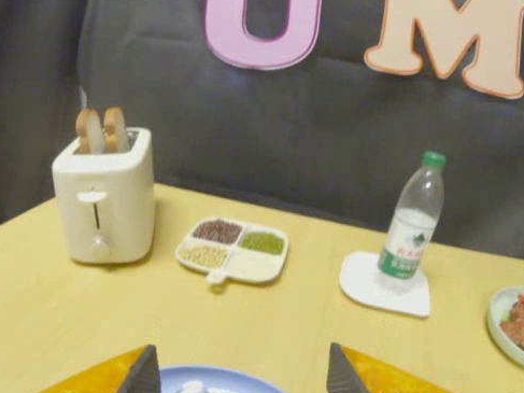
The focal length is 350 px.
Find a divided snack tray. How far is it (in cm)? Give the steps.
Pixel: (216, 251)
Endpoints: (180, 243), (283, 263)
Size in the image = sqrt((283 - 180)^2 + (263 - 243)^2) = 105 px
Actual size: about 15.8 cm
Depth = focal length * actual size / size in the image = 350 * 15.8 / 105 = 52.7 cm
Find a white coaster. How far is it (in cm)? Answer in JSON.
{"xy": [393, 294], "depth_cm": 47.1}
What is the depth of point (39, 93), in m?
0.715
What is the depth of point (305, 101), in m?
0.678
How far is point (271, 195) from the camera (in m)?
0.782
